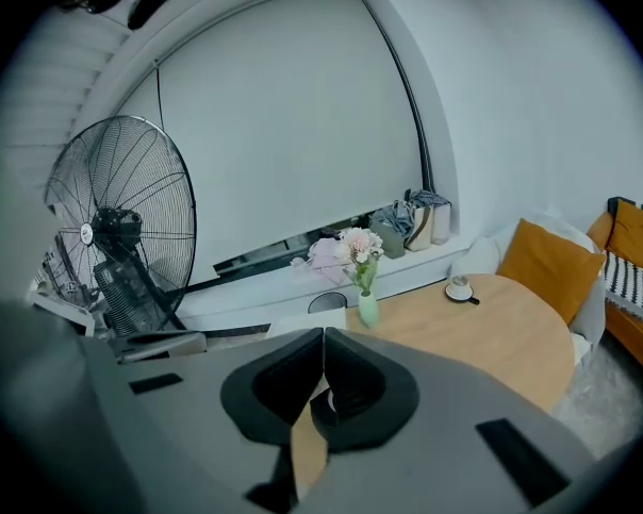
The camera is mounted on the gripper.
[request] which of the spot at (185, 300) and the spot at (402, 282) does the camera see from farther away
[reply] spot at (185, 300)
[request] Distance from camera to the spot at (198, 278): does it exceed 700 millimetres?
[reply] Yes
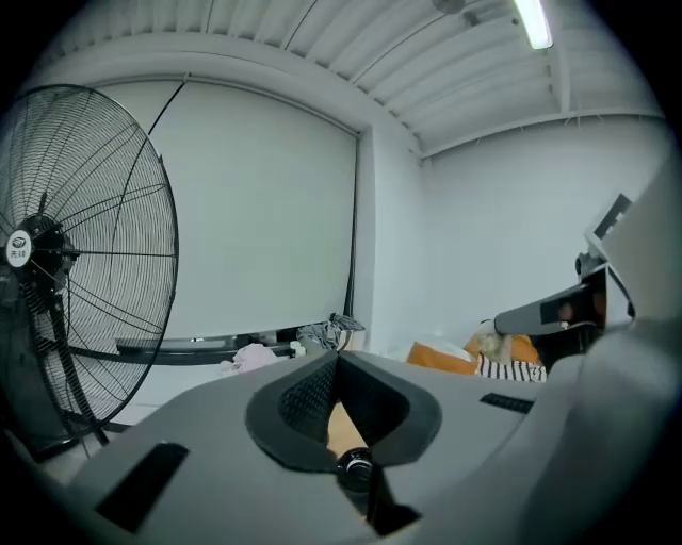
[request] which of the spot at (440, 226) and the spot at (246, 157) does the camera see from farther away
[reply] spot at (440, 226)
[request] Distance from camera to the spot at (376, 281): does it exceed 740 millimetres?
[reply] Yes
